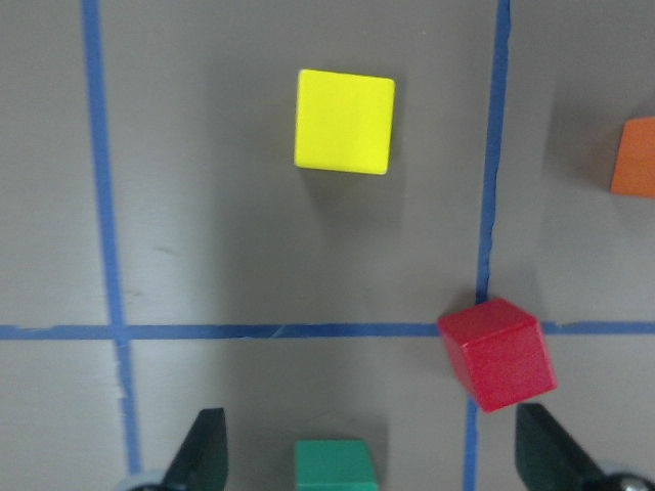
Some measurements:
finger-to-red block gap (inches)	5.7
